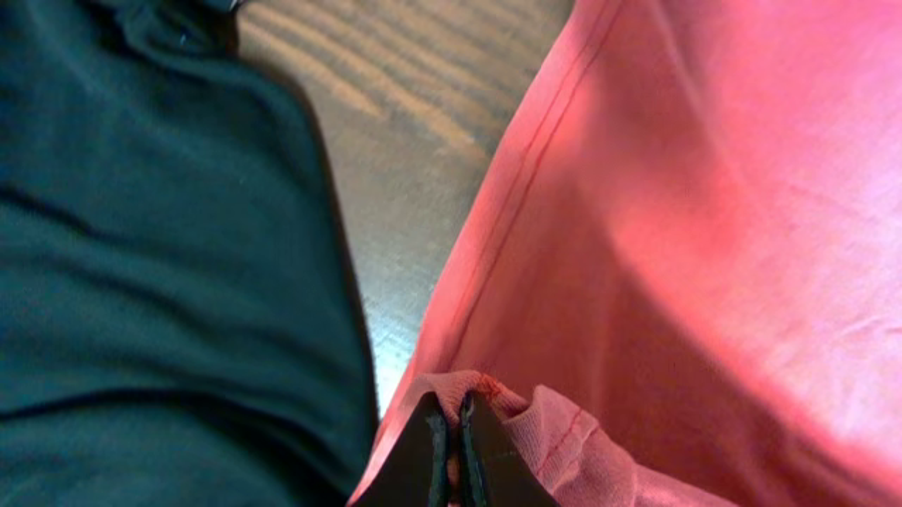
### How far across, left or right, is the dark cloth at pixel <189, 395> from the jaws in cm? Answer in JSON. Use signs: + is right.
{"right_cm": -11.3}

### Ignoring left-right and up-down, how far ahead of the fingers along the gripper's pointing direction is the red cloth at pixel <671, 280> in cm? Answer in JSON.
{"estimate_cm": 9.5}

### Should the hand be moved left or right to match up with the red cloth at pixel <671, 280>? Answer in JSON.
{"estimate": "right"}

### How far ahead of your fingertips is the dark cloth at pixel <189, 395>, counting only the way the gripper faces in cm? Answer in JSON.
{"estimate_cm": 7.7}

